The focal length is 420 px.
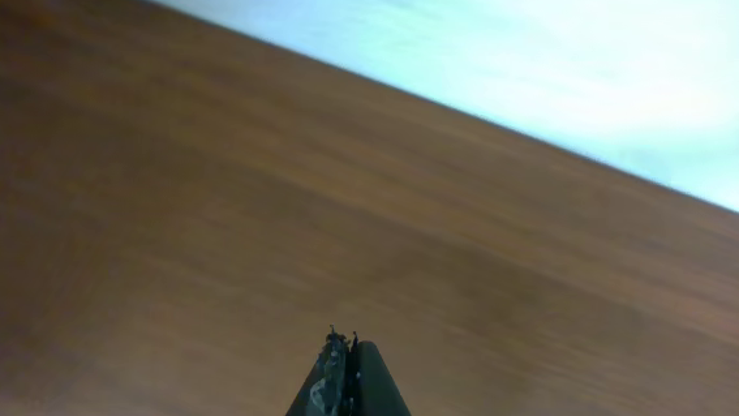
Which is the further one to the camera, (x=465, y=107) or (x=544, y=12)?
(x=465, y=107)

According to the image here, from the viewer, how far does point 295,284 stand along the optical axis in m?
0.41

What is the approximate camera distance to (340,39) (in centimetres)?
45.0

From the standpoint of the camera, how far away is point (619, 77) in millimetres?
379

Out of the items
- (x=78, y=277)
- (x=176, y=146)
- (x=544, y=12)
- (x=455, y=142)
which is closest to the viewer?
(x=544, y=12)

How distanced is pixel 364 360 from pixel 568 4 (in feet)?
1.15

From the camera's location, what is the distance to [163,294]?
0.40 meters

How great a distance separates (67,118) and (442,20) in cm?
40.0

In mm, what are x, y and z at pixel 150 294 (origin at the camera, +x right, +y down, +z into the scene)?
(-209, 82, 395)

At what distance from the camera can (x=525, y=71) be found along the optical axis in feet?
1.34

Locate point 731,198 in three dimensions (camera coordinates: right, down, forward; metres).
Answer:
(0.402, -0.010, 0.475)

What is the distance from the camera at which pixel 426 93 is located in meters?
0.48

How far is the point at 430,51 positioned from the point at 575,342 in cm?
32.4

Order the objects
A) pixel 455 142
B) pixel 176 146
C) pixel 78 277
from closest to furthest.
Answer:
pixel 78 277 → pixel 176 146 → pixel 455 142

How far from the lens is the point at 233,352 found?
15.24 inches

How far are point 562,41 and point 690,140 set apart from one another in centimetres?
17.5

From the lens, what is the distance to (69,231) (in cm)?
40.5

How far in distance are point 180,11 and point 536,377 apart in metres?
0.56

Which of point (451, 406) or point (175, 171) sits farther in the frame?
point (175, 171)

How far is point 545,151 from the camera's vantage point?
489 mm

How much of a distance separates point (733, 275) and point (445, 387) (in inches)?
13.61

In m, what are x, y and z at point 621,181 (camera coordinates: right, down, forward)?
(0.287, -0.030, 0.488)

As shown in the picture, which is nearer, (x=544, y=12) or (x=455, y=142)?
(x=544, y=12)
